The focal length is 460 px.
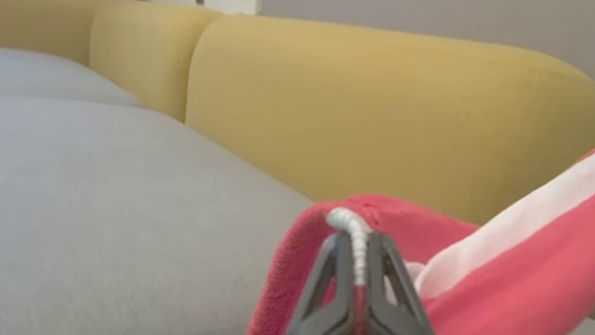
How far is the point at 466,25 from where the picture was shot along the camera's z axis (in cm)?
101.9

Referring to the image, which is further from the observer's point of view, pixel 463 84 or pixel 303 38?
pixel 303 38

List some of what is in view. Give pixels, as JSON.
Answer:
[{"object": "garment", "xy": [554, 228]}]

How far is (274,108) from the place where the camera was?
1068 millimetres

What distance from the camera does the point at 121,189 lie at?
66.9 cm

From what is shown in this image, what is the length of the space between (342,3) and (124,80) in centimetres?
97.8

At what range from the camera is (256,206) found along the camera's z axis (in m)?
0.711

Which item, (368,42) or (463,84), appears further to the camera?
(368,42)

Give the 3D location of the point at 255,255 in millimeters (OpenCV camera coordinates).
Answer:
(-50, 105, 552)

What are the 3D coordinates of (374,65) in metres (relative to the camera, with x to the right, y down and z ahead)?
(0.138, -0.180, 0.825)

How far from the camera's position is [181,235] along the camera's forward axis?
22.06 inches

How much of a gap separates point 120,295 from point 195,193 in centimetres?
27.9

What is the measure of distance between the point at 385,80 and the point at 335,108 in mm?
132

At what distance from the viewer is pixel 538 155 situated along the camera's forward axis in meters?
0.607

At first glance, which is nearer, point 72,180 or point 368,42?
point 72,180

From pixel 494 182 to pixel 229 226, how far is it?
366 mm

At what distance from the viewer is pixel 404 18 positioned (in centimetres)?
117.7

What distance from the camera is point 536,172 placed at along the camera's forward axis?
2.000ft
